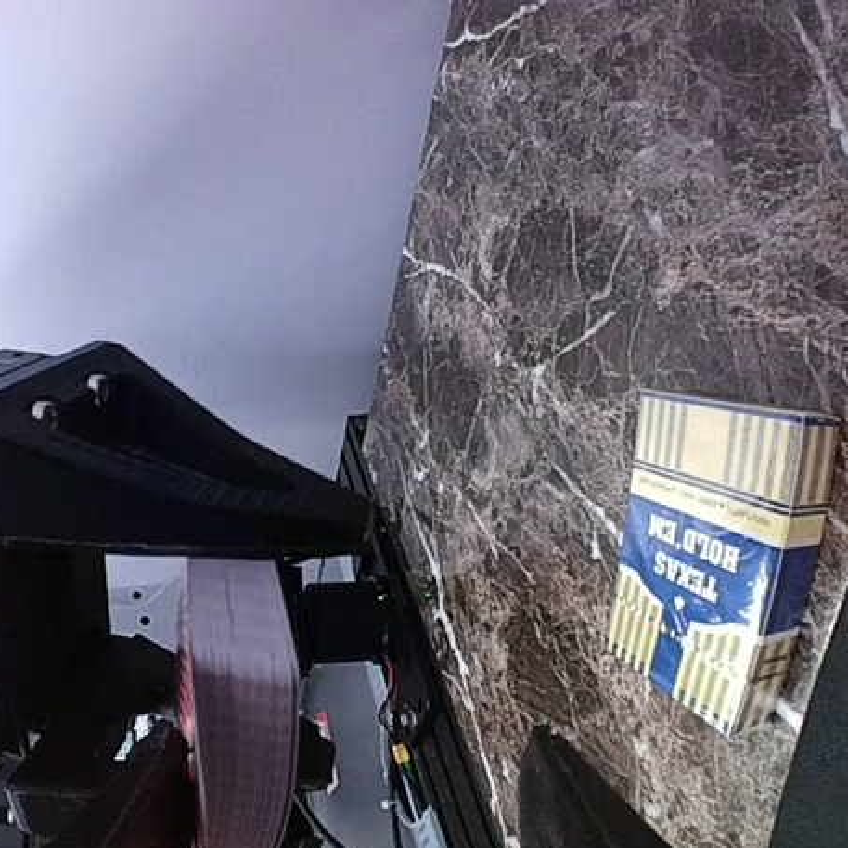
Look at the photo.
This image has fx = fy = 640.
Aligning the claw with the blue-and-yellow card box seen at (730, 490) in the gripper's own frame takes 10.0 centimetres to the right and 1.1 centimetres up.
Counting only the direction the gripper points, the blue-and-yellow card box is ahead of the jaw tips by 7.0 centimetres.
